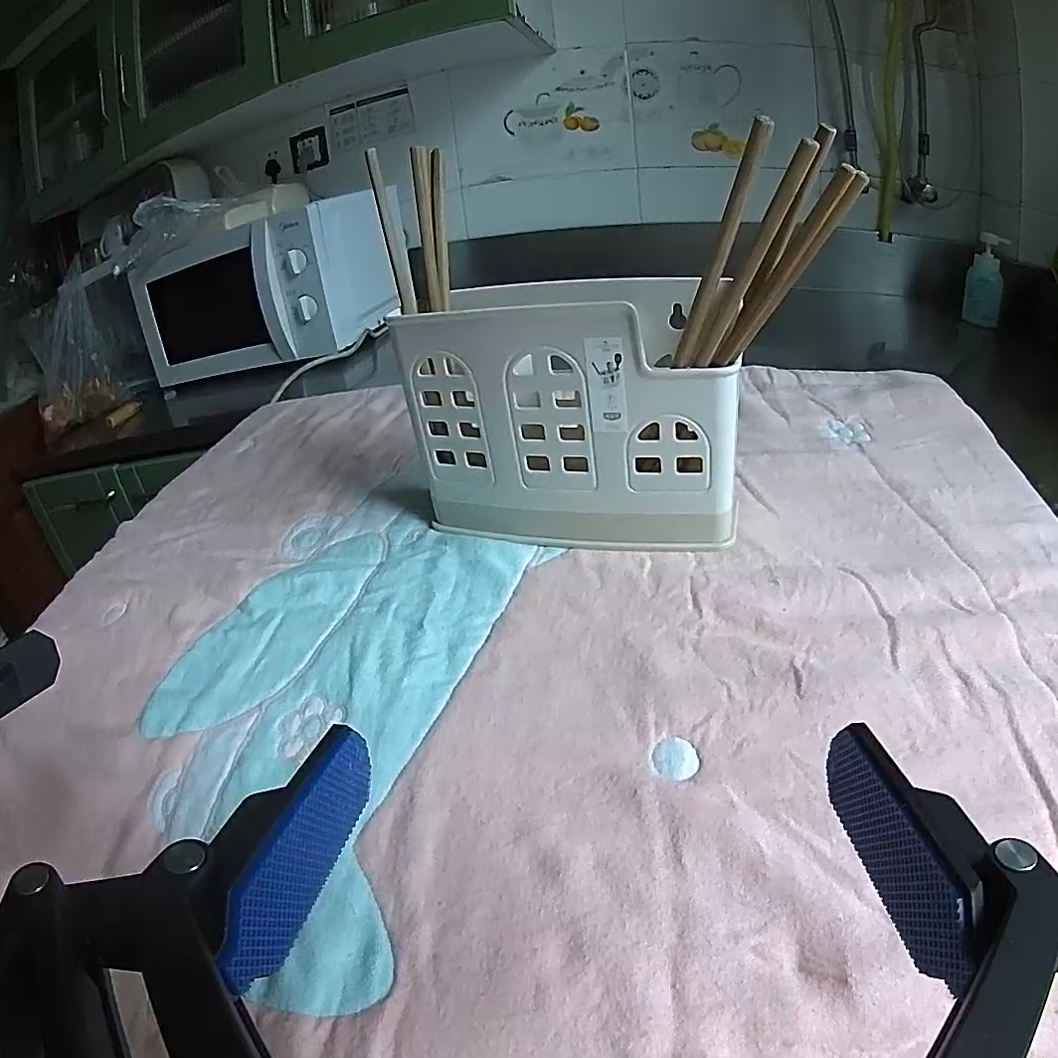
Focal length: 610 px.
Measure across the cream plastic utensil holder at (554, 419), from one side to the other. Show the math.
True span ≈ 15.7 cm
Opposite edges: (564, 281), (564, 544)
Apparent span = 544 − 281 = 263 px
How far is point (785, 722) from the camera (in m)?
0.248
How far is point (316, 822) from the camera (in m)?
0.088
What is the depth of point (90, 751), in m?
0.250
